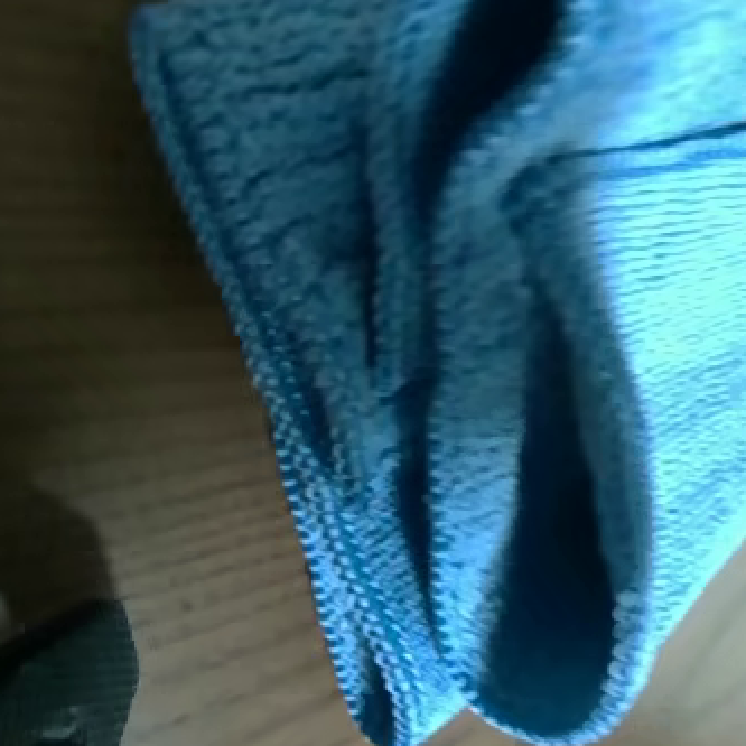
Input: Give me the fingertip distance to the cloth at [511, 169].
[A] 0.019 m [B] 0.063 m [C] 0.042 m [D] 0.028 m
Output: [B] 0.063 m
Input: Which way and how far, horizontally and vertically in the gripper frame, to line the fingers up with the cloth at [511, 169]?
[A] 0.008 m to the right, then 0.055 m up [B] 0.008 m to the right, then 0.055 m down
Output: [A] 0.008 m to the right, then 0.055 m up
